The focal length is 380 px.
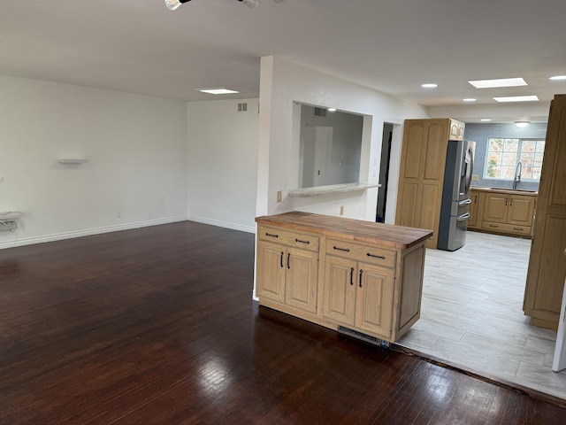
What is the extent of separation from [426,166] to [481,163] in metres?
2.77

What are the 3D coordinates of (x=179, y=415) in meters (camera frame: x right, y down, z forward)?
(-0.60, 1.19, 2.20)

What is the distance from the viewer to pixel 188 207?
8.12 m

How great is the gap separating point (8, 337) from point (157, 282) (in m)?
1.55

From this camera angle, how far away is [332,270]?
3.21 metres

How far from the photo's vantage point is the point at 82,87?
605 cm

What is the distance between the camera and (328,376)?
265 cm

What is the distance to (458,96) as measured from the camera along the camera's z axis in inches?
227

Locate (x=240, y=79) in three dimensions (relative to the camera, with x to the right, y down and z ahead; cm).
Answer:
(-56, -175, 494)

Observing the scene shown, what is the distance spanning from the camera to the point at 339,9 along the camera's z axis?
2326 mm

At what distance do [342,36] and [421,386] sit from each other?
261 centimetres

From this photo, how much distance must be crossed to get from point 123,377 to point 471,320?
3.06 metres

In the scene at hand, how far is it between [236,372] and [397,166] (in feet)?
15.7

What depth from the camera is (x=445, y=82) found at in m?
4.66

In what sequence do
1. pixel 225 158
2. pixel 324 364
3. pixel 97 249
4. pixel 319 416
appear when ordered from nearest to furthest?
pixel 319 416 → pixel 324 364 → pixel 97 249 → pixel 225 158

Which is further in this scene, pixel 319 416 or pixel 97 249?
pixel 97 249

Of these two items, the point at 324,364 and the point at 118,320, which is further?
the point at 118,320

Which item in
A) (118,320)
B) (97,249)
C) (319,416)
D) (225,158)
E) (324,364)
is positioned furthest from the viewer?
(225,158)

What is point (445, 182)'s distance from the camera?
603 cm

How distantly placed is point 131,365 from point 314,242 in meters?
1.72

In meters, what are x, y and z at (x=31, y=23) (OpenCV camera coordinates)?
(-1.93, -1.44, 2.88)

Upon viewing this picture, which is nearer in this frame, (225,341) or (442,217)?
(225,341)

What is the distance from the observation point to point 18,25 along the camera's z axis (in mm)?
2934
